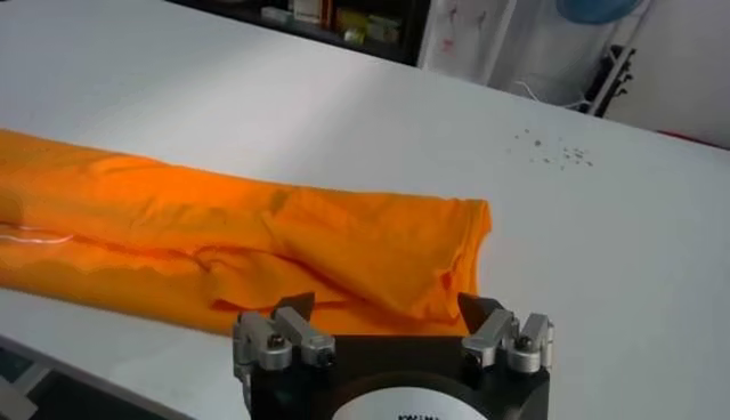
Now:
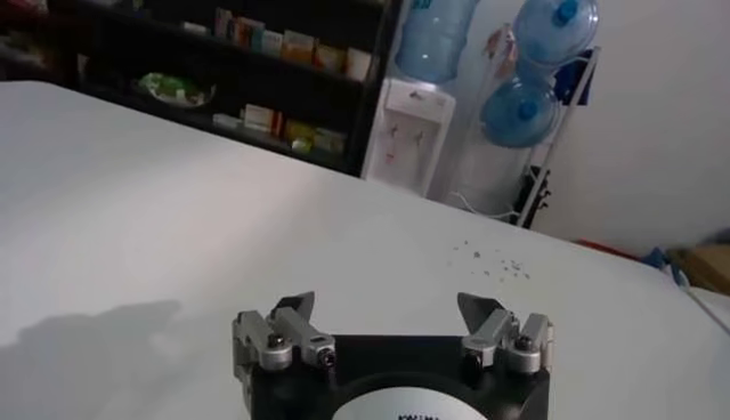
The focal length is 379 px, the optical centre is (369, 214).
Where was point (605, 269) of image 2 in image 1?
[679, 158]
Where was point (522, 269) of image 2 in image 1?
[587, 157]
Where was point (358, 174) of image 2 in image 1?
[415, 63]
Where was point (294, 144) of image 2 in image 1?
[346, 36]
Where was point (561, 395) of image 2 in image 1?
[610, 271]
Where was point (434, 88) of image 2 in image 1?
out of view
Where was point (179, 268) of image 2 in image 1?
[258, 159]
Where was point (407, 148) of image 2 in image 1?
[468, 33]
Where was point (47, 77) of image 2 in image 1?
out of view
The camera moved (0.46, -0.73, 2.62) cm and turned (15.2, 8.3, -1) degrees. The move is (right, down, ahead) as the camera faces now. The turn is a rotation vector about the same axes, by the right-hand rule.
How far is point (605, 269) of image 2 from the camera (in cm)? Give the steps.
Same point in image 1: (679, 158)
Lens distortion: small
Without the rotation = (679, 158) rotated by (-15.2, -8.3, 1) degrees = (596, 264)
Shift in x = 596 − 605 = -9 px, too small to triangulate
Estimated depth ≈ 58.1 cm
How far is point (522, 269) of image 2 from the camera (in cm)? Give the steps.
Same point in image 1: (587, 157)
Lens distortion: small
Without the rotation = (587, 157) rotated by (-15.2, -8.3, 1) degrees = (518, 262)
Shift in y = 262 − 269 = -7 px, too small to triangulate
Estimated depth ≈ 51.6 cm
